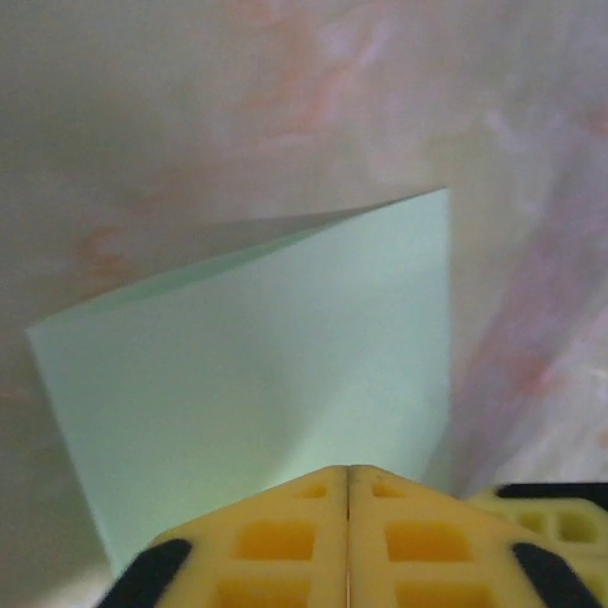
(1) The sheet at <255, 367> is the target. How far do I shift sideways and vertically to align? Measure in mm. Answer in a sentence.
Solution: It needs 19 mm to the left and 14 mm up.
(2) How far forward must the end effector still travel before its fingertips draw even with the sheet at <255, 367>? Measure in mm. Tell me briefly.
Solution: 11 mm along the approach axis.
